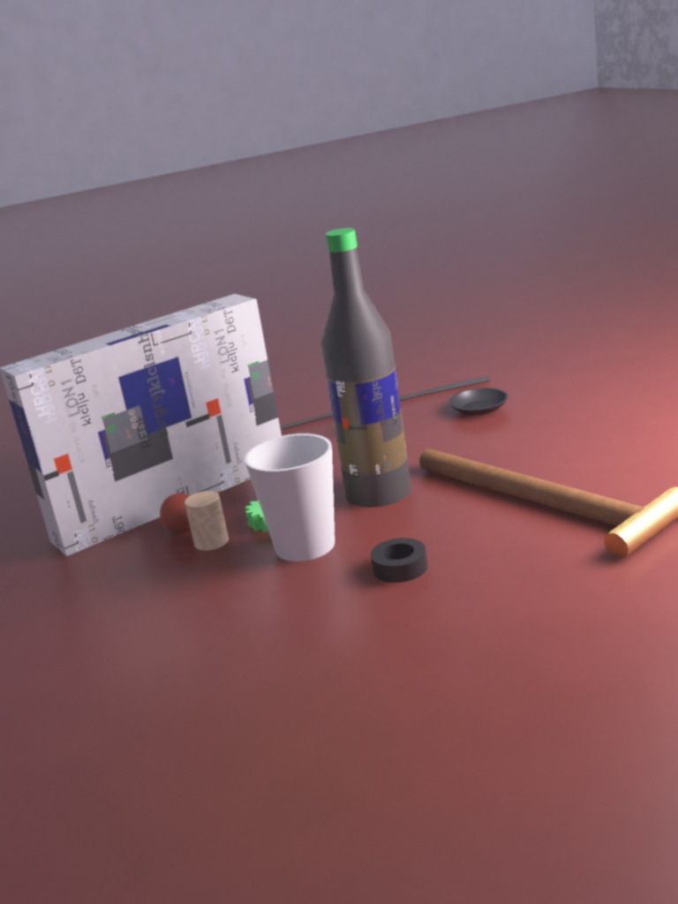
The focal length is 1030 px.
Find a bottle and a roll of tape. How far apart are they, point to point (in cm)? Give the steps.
Bottle: pixel (362, 386), depth ≈ 109.1 cm
Roll of tape: pixel (399, 560), depth ≈ 99.6 cm
Gap across the image ≈ 17.7 cm
Depth gap = 109.1 − 99.6 = 9.5 cm
Distance = √(gap across the image² + depth gap²) = √(17.7² + 9.5²) = 20.1 cm
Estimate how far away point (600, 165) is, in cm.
284.9
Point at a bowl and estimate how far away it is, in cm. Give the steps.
Location: (478, 401)
Edges: (451, 405), (507, 398)
Size in the image = √((507 − 451)² + (405 − 398)²) = 56 px
Actual size ≈ 7.3 cm
Depth = focal length × actual size ÷ size in the image = 1030 × 7.3 ÷ 56 = 134.3 cm
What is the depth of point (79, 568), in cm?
111.9
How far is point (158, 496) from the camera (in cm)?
119.9
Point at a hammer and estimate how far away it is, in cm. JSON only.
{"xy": [566, 500], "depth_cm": 105.8}
